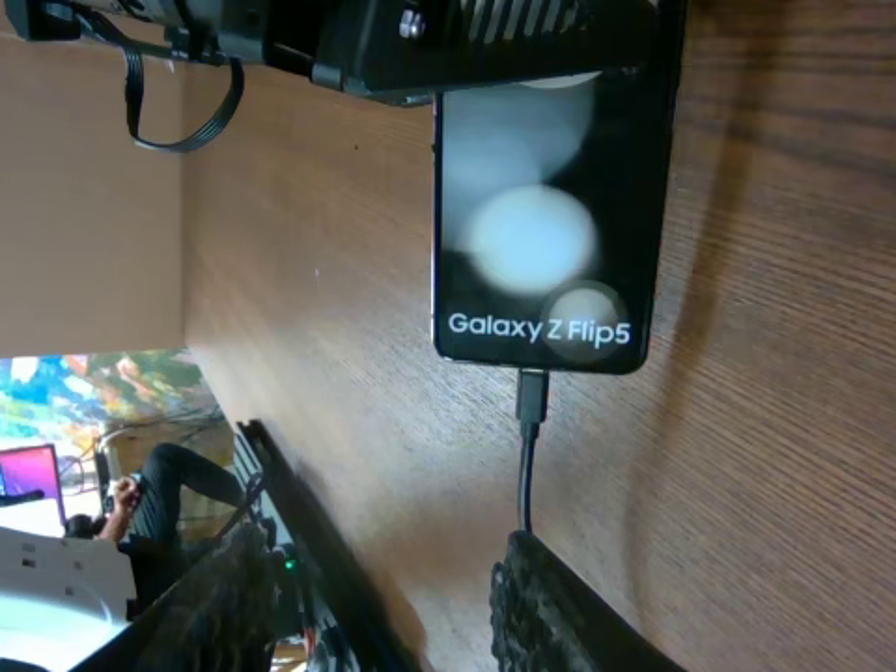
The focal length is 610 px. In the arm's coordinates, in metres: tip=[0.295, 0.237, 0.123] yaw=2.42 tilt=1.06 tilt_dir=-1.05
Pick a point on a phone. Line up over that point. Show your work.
Phone: pixel (553, 146)
Where the gripper would land: (819, 431)
Offset right in the picture ≈ -0.061 m
Offset up in the picture ≈ 0.078 m
Picture right, in the arm's axes = (cos(yaw), sin(yaw)) = (cos(2.42), sin(2.42)) = (-0.751, 0.661)
Picture up, in the arm's axes = (-sin(yaw), cos(yaw)) = (-0.661, -0.751)
Move = offset right * picture right + offset up * picture up = -0.061 * (-0.751, 0.661) + 0.078 * (-0.661, -0.751) = (-0.006, -0.099) m
Goal = tip + move = (0.295, 0.237) + (-0.006, -0.099) = (0.289, 0.138) m
Distance to move = sqrt((-0.006)^2 + (-0.099)^2) = 0.099 m
Already lined up (within 0.02 m)? 0.099 >= 0.02, so no
